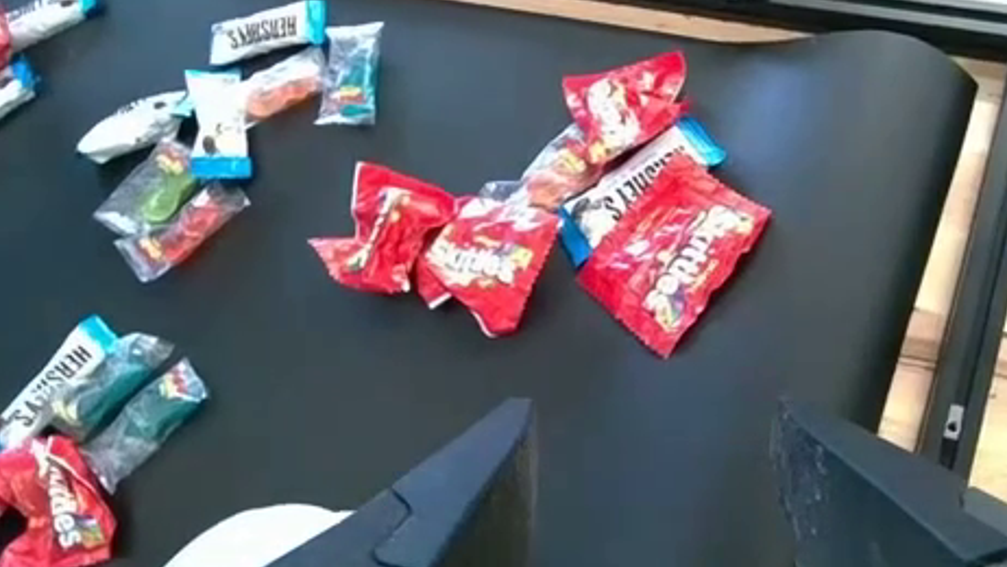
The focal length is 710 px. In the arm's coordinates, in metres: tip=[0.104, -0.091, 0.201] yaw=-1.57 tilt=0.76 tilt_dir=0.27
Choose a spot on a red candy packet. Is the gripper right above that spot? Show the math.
Red candy packet: pixel (663, 260)
Spot straight below the gripper: (740, 517)
Offset right in the picture ≈ -0.028 m
Offset up in the picture ≈ 0.117 m
Picture right, in the arm's axes = (cos(yaw), sin(yaw)) = (cos(-1.57), sin(-1.57)) = (0.001, -1.000)
Picture up, in the arm's axes = (-sin(yaw), cos(yaw)) = (1.000, 0.001)
Move = offset right × picture right + offset up × picture up = -0.028 × (0.001, -1.000) + 0.117 × (1.000, 0.001) = (0.117, 0.028) m
New position = tip + move = (0.104, -0.091) + (0.117, 0.028) = (0.221, -0.063) m
Length of the move = √(0.117² + 0.028²) = 0.120 m
Lined up (within 0.02 m)? 0.120 ≥ 0.02, so no
